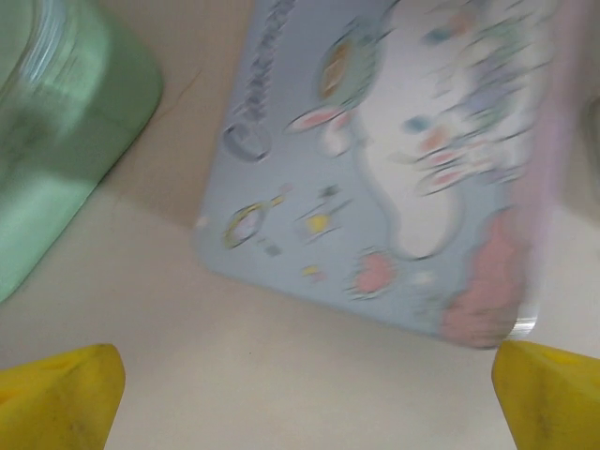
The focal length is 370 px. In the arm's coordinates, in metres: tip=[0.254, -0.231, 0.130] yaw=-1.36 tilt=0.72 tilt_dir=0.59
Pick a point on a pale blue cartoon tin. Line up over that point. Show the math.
Pale blue cartoon tin: at (375, 169)
Going straight down, the gripper lands at: (371, 329)
Gap right in the image ≈ 0.015 m
Gap up in the image ≈ 0.062 m
Image right, in the arm's axes = (cos(yaw), sin(yaw)) = (cos(-1.36), sin(-1.36)) = (0.209, -0.978)
Image up, in the arm's axes = (-sin(yaw), cos(yaw)) = (0.978, 0.209)
Move = gap right × image right + gap up × image up = 0.015 × (0.209, -0.978) + 0.062 × (0.978, 0.209) = (0.064, -0.002) m
Goal = tip + move = (0.254, -0.231) + (0.064, -0.002) = (0.318, -0.233) m
Distance to move = √(0.064² + (-0.002)²) = 0.064 m
Already lined up (within 0.02 m)? 0.064 ≥ 0.02, so no
